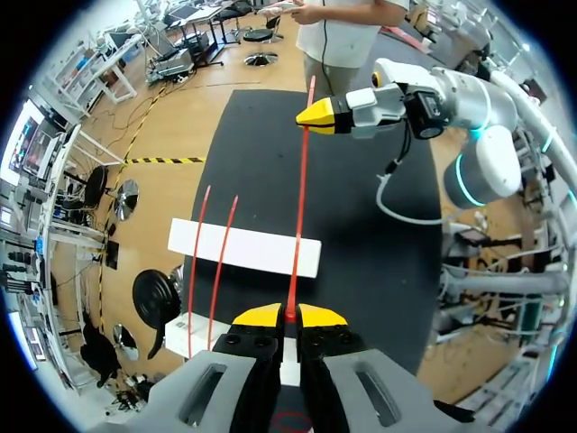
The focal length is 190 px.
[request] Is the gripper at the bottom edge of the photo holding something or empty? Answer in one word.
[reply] Holding
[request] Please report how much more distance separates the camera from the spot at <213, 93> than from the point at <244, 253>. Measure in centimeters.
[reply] 112.1
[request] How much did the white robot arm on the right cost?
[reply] I can't tell from the photo what the robot arm cost.
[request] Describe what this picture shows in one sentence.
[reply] A wrist camera's view of a workshop or lab shows yellow-tipped grippers and a white robot arm around a dark table with long red sticks and white boards, while a person stands at the far end.
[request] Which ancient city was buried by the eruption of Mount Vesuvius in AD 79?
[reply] Pompeii was buried by that eruption.
